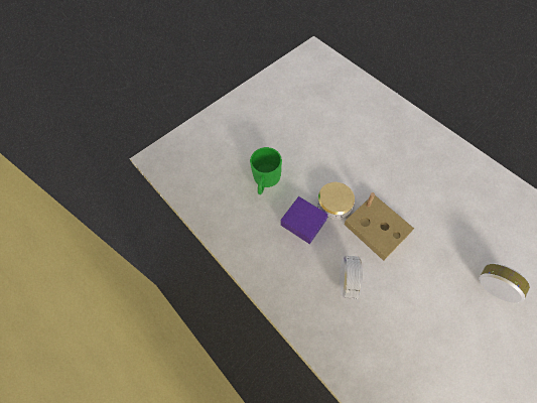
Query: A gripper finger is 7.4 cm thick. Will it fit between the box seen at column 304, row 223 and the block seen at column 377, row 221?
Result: no
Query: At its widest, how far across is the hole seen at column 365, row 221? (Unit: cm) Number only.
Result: 2.4
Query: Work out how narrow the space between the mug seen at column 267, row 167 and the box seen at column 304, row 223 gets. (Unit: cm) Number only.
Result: 7.0
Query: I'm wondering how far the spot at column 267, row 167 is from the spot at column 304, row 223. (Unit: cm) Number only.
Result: 18.8
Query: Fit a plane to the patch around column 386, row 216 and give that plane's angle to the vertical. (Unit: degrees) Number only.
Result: 90
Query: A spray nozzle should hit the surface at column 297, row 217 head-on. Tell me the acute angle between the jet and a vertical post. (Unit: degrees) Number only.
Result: 0
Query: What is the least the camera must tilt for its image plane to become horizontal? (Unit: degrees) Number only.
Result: 26
